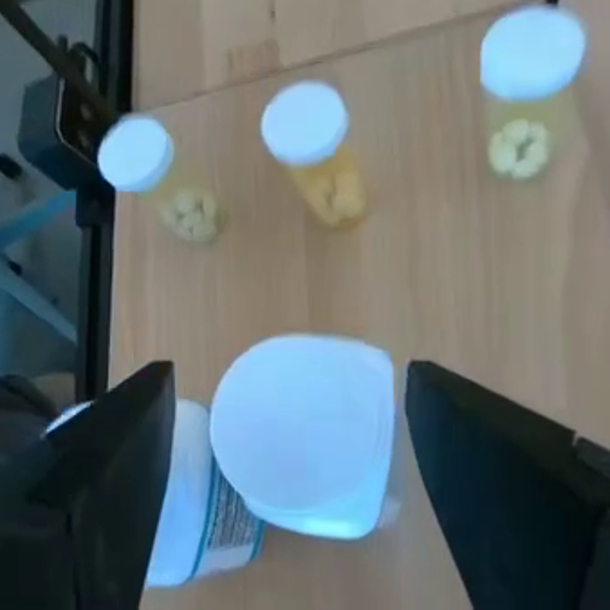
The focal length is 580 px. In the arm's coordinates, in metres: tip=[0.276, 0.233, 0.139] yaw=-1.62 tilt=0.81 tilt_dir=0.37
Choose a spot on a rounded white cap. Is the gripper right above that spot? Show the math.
Rounded white cap: at (535, 40)
Where the gripper would land: (416, 443)
Error right in the image ≈ 0.056 m
Error up in the image ≈ 0.097 m
Image right, in the arm's axes = (cos(yaw), sin(yaw)) = (cos(-1.62), sin(-1.62)) = (-0.049, -0.999)
Image up, in the arm's axes = (-sin(yaw), cos(yaw)) = (0.999, -0.049)
Move = error right * image right + error up * image up = 0.056 * (-0.049, -0.999) + 0.097 * (0.999, -0.049) = (0.094, -0.061) m
Target = tip + move = (0.276, 0.233) + (0.094, -0.061) = (0.370, 0.172) m
Length of the move = sqrt(0.094^2 + (-0.061)^2) = 0.112 m
Lined up (within 0.02 m)? 0.112 >= 0.02, so no
